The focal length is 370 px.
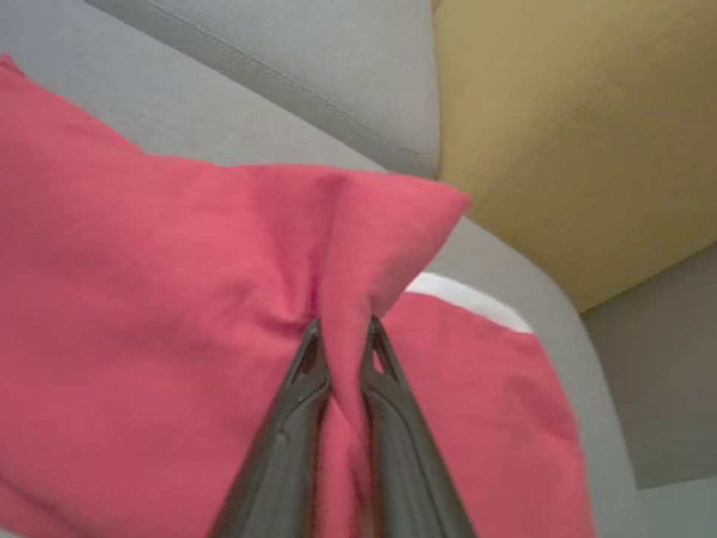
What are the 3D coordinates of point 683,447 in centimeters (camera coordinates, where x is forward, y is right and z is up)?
(44.9, 40.7, -22.3)

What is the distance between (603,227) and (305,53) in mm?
420

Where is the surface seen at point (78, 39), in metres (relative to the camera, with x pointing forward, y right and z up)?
(0.234, -0.182, 0.149)

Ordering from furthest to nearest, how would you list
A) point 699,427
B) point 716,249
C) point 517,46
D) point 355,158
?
1. point 517,46
2. point 716,249
3. point 699,427
4. point 355,158

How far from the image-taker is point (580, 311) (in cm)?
58.3

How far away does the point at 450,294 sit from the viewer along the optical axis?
21.3 centimetres

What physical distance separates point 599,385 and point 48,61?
0.484 metres

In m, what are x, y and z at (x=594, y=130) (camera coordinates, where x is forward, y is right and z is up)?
(0.401, 0.245, 0.143)

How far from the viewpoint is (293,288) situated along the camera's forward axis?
0.351 ft

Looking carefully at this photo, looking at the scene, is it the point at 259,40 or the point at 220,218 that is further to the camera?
the point at 259,40

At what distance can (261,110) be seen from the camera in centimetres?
30.0

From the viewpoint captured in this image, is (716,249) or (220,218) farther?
(716,249)

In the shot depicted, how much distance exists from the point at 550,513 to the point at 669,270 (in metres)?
0.489

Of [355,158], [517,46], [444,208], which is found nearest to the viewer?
[444,208]

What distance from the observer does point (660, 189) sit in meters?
0.425

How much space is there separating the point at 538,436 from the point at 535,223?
34.3 centimetres

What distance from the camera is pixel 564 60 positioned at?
427 mm

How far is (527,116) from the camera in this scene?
0.449 m

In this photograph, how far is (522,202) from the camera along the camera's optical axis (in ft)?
1.531

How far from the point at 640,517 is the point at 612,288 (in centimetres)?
36.0

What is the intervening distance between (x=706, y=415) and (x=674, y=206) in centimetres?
24.4

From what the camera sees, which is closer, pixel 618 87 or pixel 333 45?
pixel 618 87

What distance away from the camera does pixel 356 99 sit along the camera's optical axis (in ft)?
1.558
